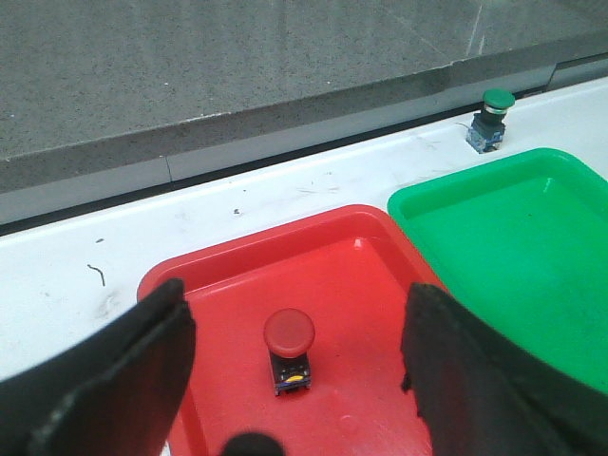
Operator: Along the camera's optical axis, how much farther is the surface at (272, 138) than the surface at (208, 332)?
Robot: 15 cm.
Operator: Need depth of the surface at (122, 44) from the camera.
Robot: 61 cm.
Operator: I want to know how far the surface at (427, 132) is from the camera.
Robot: 65 cm.
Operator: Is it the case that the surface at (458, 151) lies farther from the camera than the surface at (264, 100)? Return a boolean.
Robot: True
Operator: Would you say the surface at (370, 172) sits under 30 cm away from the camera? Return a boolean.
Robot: False
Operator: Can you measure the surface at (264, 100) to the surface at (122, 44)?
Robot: 22 cm.
